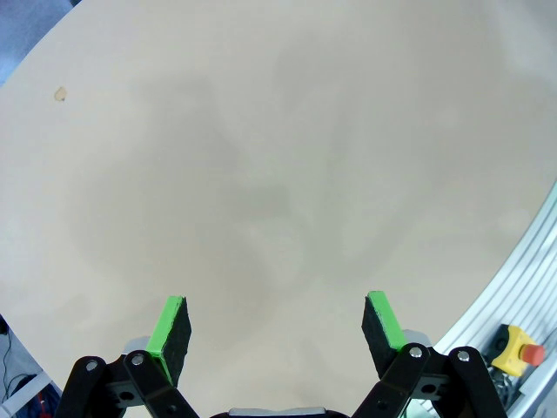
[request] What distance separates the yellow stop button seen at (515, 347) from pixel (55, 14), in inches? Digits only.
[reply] 81.7
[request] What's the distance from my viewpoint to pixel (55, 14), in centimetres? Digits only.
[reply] 106.5
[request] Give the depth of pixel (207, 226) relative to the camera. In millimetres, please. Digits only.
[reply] 291
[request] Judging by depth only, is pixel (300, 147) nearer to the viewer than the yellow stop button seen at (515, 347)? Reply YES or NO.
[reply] YES
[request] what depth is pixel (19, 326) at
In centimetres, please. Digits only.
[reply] 27.5
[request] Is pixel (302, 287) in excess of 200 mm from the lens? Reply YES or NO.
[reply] YES
